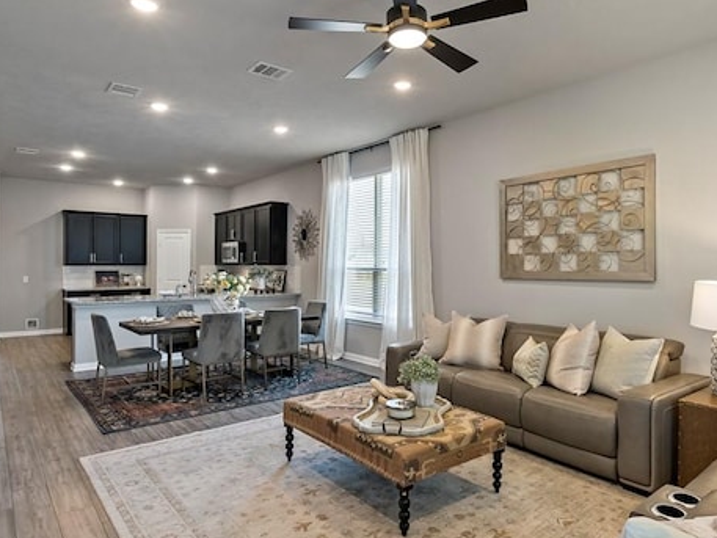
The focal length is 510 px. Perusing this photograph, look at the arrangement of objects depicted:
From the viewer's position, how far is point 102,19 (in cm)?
339

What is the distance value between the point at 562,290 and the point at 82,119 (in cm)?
543

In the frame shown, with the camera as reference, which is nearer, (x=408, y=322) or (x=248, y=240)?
(x=408, y=322)

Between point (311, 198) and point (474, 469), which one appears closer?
point (474, 469)

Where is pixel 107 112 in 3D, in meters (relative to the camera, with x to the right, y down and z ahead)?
(-2.62, -1.66, 5.51)

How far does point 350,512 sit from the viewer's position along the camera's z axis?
3.00 meters

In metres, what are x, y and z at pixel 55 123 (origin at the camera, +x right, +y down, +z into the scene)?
(-3.41, -1.66, 5.98)

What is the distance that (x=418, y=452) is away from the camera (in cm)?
272

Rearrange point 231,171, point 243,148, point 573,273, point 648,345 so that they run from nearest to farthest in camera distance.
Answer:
point 648,345 < point 573,273 < point 243,148 < point 231,171

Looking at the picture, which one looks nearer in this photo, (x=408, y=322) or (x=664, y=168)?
(x=664, y=168)

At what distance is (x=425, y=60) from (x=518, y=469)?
3.14 m

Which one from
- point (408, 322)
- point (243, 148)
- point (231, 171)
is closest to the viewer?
point (408, 322)

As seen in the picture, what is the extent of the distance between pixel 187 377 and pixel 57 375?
161 centimetres

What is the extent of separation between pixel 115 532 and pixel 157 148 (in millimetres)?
5540

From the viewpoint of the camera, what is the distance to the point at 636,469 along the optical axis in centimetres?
305

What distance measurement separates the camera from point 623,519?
2.80 meters

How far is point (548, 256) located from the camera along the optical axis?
4573 millimetres

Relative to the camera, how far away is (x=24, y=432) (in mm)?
4492

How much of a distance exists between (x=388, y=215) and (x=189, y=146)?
114 inches

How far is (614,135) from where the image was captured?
13.4ft

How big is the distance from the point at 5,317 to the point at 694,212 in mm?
11302

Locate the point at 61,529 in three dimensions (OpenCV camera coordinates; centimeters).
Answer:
(-158, 140, 290)

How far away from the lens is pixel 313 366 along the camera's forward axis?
707cm
